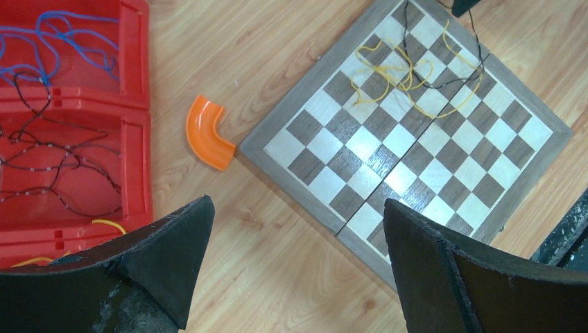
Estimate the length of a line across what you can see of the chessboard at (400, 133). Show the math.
Real size ≈ 28.5 cm
Edges: (320, 59), (502, 227)
Size in the image = sqrt((502 - 320)^2 + (227 - 59)^2) = 248 px
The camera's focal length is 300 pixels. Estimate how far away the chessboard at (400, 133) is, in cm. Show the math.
Distance = focal length * real size / size in the image = 300 * 28.5 / 248 = 34.5 cm
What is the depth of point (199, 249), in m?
0.13
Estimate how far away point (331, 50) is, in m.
0.34
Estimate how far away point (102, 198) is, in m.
0.33
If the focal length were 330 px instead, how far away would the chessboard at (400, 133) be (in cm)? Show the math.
Distance = focal length * real size / size in the image = 330 * 28.5 / 248 = 37.9 cm
